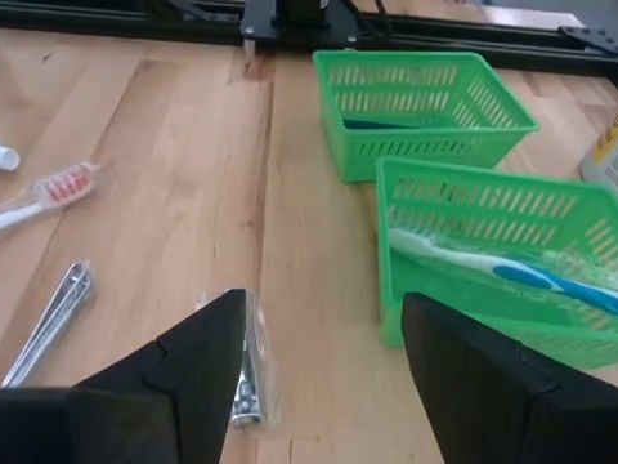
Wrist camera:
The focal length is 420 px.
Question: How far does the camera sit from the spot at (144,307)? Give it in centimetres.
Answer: about 23.9 cm

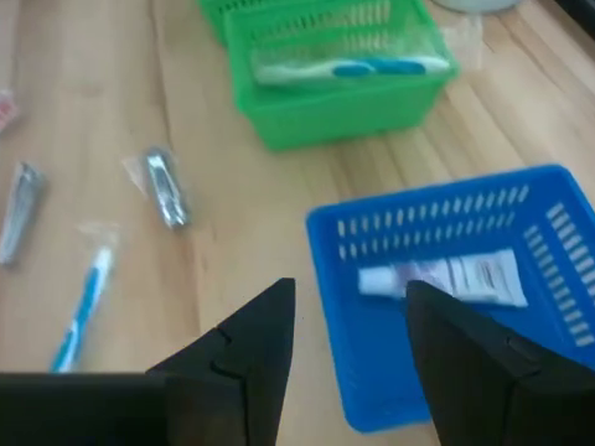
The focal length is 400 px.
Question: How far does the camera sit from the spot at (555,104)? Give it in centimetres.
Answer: about 31.5 cm

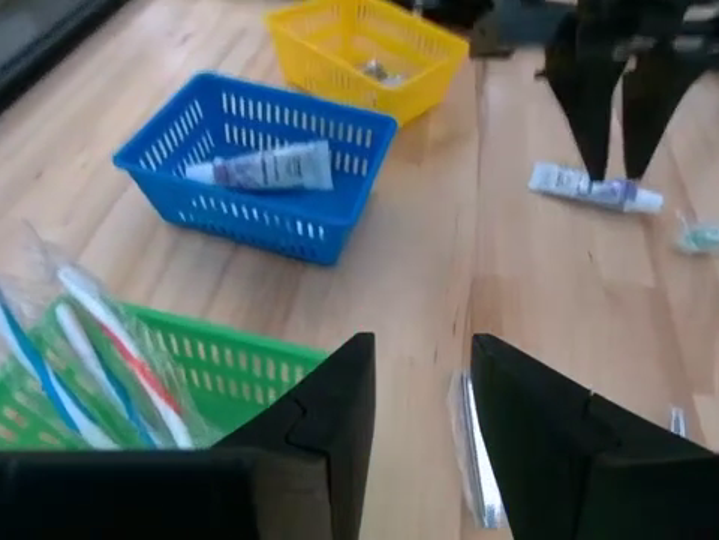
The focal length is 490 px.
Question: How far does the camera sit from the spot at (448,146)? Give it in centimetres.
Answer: about 41.8 cm

